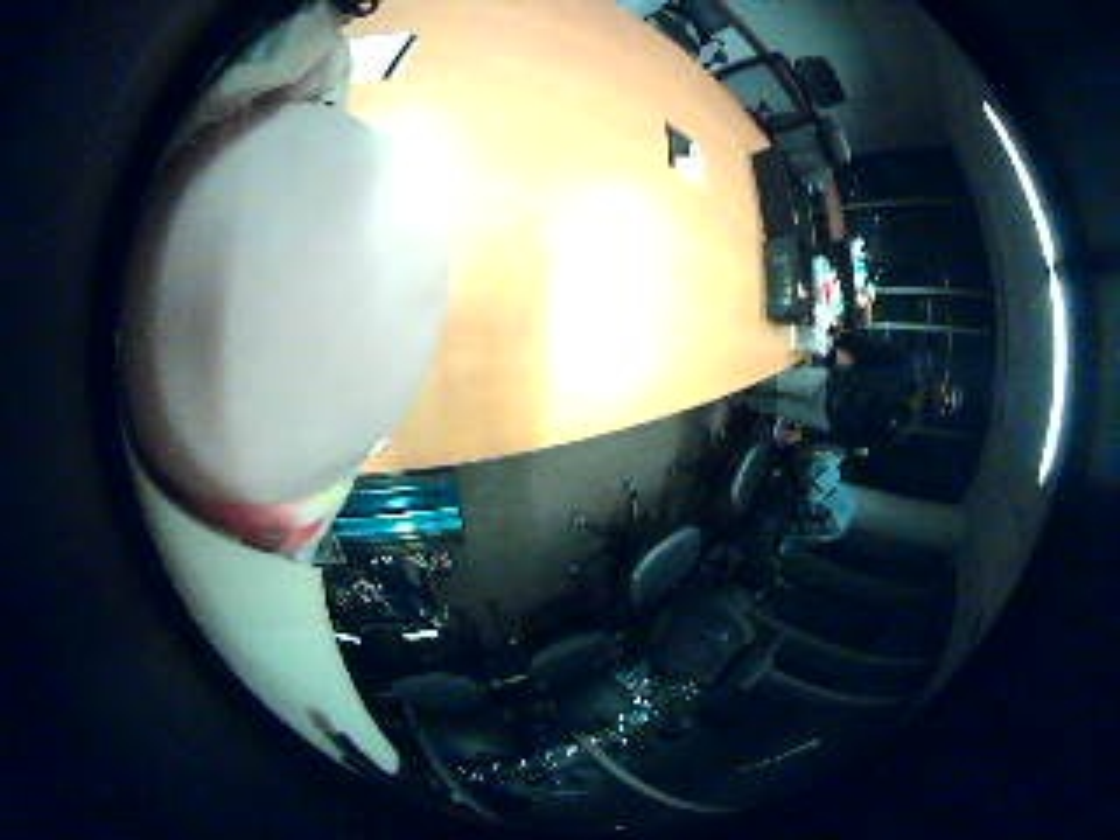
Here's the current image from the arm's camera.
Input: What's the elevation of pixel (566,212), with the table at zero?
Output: Its height is 0.0in.
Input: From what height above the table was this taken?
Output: The camera is at 15.3in.
